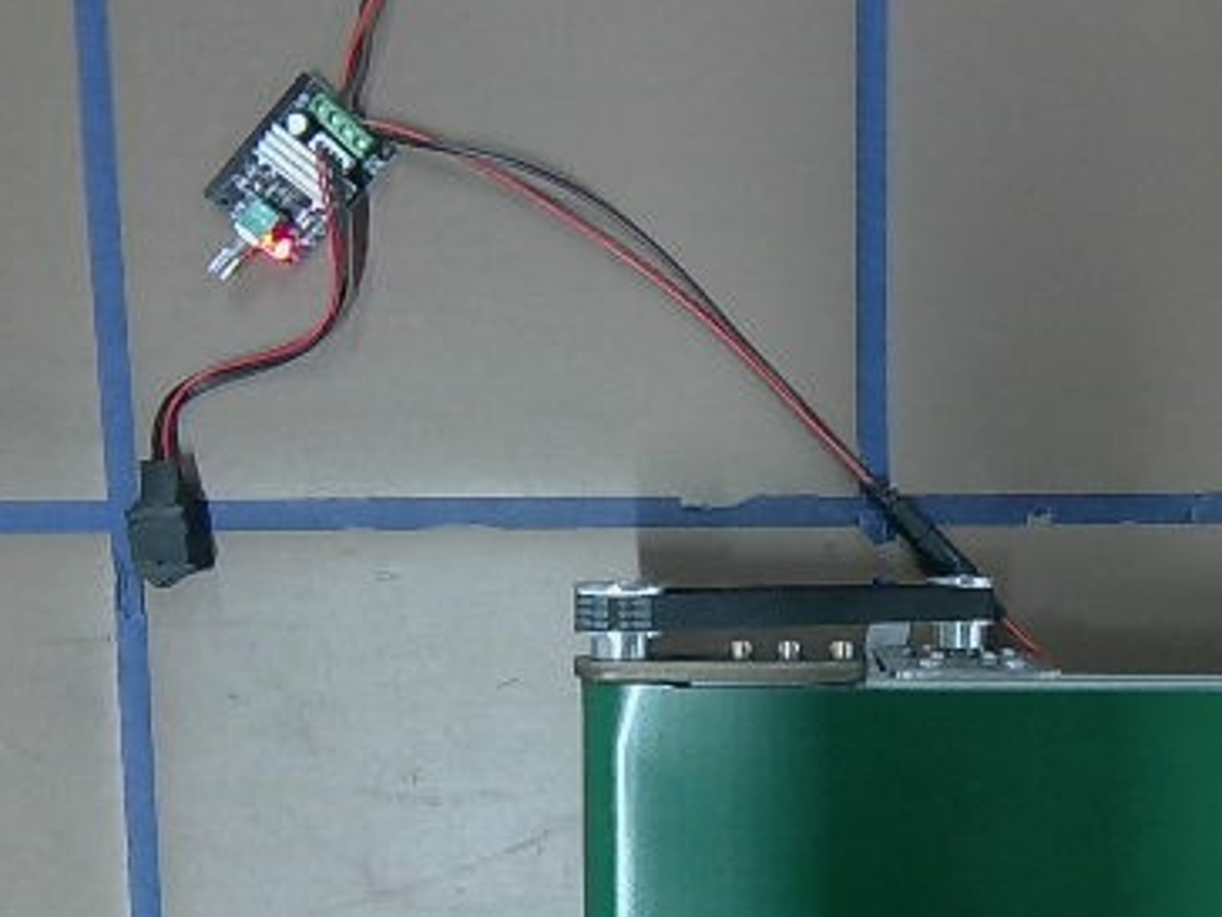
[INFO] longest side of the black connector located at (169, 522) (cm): 3.9
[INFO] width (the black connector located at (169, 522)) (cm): 2.4
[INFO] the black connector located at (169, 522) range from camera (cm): 48.0
